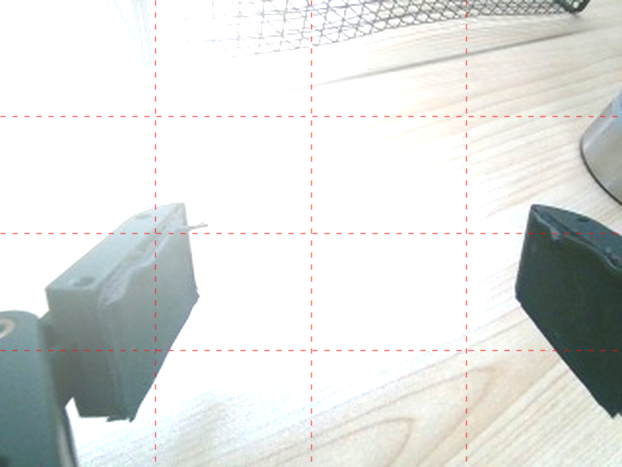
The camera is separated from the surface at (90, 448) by 12.8 cm.
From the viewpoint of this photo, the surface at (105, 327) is 6.9 cm away.
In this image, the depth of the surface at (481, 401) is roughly 15.1 cm.
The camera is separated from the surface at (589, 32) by 33.8 cm.
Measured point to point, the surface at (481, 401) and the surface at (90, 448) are 13.0 cm apart.
